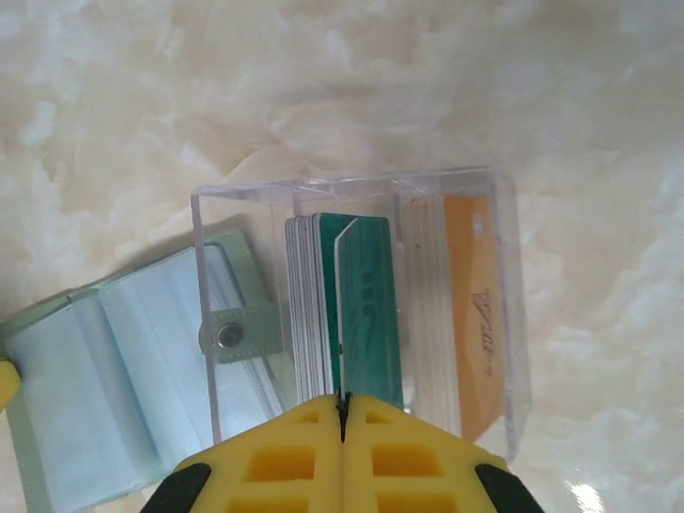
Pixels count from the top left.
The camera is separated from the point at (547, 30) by 18.0 cm.
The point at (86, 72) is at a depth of 21.1 cm.
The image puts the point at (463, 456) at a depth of 6.5 cm.
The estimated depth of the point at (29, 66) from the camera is 21.6 cm.
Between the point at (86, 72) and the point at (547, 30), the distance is 22.2 cm.
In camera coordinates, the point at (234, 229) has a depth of 20.3 cm.
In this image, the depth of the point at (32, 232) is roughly 21.9 cm.
